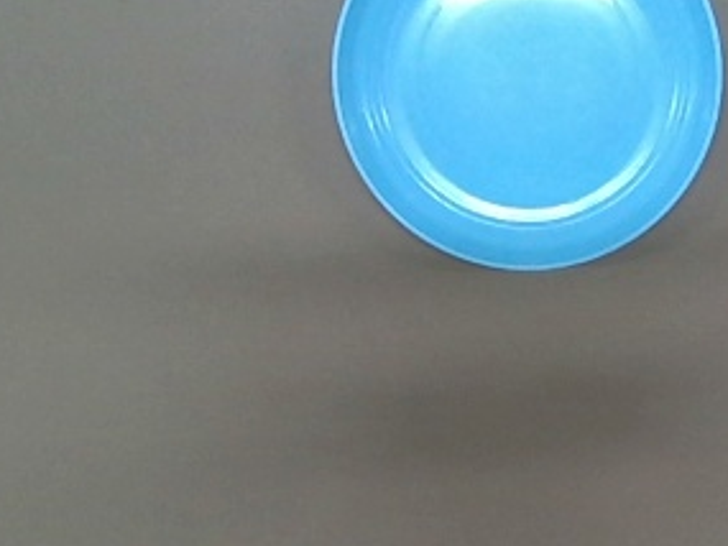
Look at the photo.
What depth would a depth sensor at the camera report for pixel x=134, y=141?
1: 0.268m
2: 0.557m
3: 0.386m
2
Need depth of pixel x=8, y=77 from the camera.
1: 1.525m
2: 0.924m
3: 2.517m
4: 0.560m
4
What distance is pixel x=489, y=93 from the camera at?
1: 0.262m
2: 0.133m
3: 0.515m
3
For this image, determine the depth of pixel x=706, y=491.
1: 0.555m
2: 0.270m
1
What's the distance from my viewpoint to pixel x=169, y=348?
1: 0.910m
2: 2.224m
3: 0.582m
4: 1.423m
3
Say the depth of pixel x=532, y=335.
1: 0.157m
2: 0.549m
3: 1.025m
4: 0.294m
2
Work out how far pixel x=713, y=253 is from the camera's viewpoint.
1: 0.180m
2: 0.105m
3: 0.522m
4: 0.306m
3
